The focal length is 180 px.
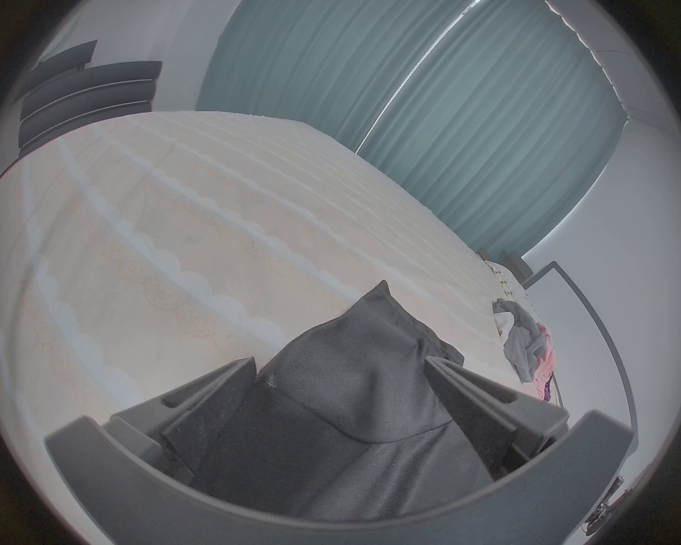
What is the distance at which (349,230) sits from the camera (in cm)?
26.5

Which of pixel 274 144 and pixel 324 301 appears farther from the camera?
pixel 274 144

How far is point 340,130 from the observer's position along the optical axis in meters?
1.103

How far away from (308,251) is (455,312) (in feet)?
0.909

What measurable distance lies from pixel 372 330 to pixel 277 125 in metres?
0.741

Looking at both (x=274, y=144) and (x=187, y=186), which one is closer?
(x=187, y=186)

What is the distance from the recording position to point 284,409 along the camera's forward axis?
8.6cm

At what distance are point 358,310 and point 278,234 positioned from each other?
0.110 metres

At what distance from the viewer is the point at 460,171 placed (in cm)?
105.0

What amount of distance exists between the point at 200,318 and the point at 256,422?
2.74 inches

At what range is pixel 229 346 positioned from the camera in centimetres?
9.7

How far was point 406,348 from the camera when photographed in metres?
0.154

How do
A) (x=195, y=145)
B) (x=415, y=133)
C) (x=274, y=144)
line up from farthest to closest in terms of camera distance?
(x=415, y=133), (x=274, y=144), (x=195, y=145)

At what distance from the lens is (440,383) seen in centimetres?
7.3

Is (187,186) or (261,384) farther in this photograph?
(187,186)

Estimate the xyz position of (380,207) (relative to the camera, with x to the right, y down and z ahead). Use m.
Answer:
(0.100, -0.159, 0.431)

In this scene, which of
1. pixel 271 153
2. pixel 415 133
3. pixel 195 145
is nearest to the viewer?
pixel 195 145

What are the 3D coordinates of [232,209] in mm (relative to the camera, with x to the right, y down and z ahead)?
(-110, -64, 168)

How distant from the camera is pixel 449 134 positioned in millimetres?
927

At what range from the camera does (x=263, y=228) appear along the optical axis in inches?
6.88

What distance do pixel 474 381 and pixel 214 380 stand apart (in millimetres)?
109

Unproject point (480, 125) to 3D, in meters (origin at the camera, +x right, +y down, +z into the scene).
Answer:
(0.930, -0.968, 0.817)

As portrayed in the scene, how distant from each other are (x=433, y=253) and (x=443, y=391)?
0.423m
